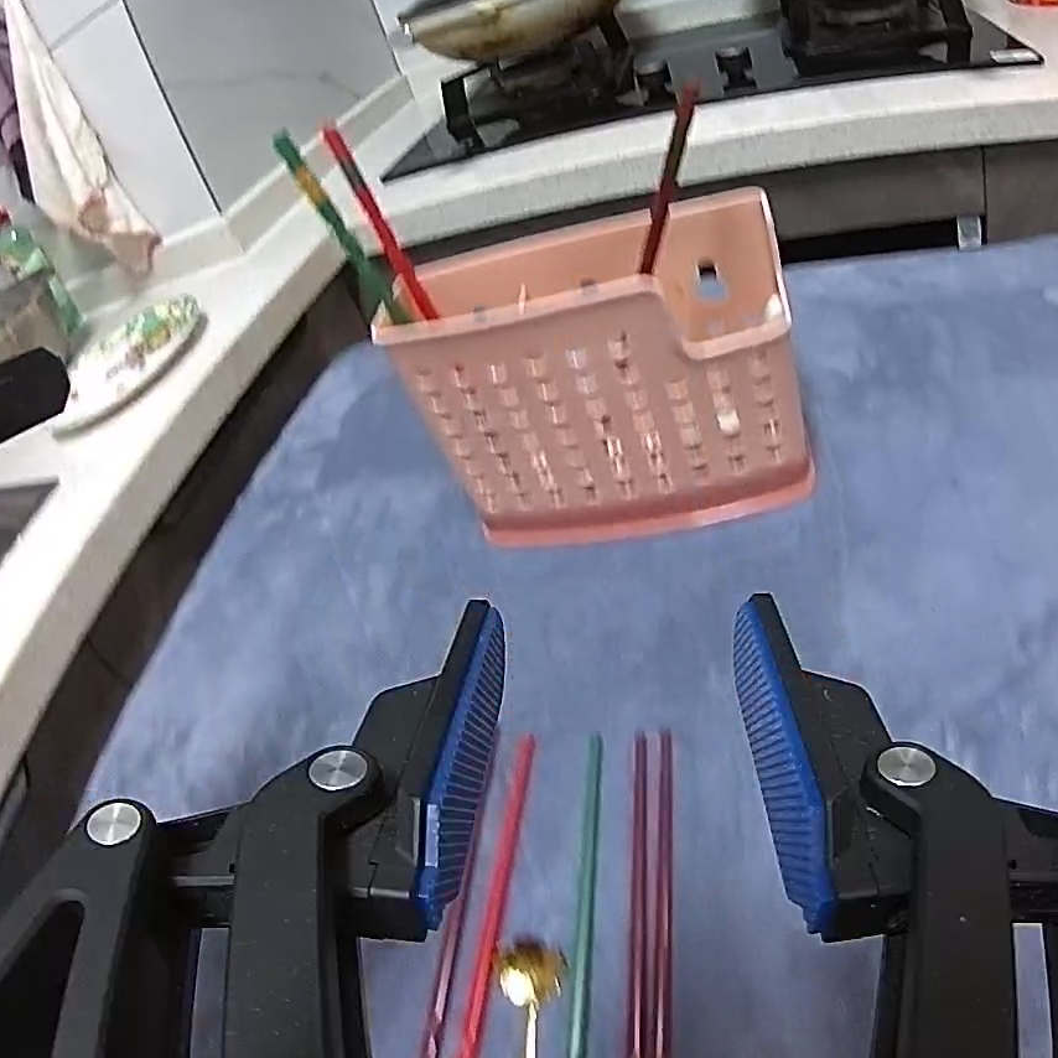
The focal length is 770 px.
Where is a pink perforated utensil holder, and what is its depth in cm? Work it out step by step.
Location: (615, 395)
Edge pixels: (427, 424), (791, 340)
Size in pixels = √((791 - 427)² + (424 - 340)²) = 374 px
Real size ≈ 17.9 cm
Distance from the camera = focal length · real size / size in pixels = 770 · 17.9 / 374 = 36.9 cm
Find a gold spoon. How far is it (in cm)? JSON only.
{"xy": [530, 978], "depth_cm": 23.2}
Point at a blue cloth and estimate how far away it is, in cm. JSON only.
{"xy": [1048, 494], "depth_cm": 34.2}
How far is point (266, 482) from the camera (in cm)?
54.1
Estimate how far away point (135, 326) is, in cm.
71.0
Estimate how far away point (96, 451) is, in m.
0.546
